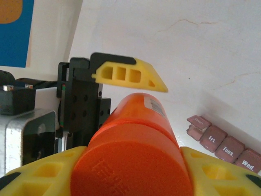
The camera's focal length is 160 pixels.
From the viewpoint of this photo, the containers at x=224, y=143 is 26 cm away.
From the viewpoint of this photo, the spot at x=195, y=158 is 8 cm away.
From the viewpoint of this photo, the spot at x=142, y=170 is 6 cm away.
